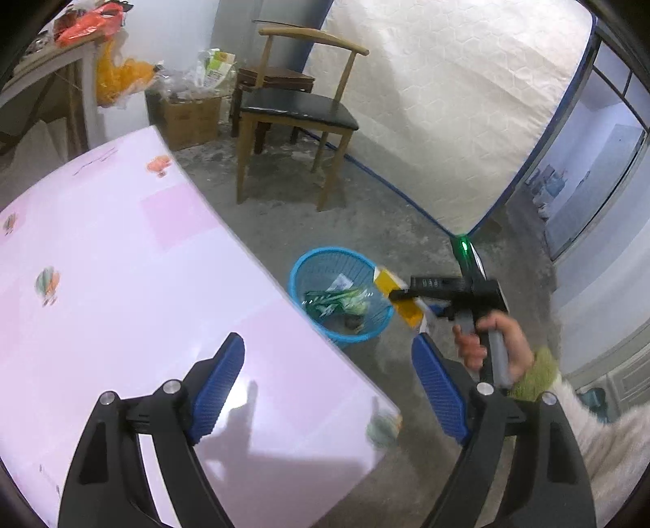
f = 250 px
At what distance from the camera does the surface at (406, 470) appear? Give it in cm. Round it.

50

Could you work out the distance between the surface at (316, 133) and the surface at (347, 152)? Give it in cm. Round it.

26

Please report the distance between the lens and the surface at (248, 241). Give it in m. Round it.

0.82

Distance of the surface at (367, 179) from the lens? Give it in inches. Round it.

52

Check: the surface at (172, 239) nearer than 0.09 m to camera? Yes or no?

No

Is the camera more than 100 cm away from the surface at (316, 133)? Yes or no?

Yes

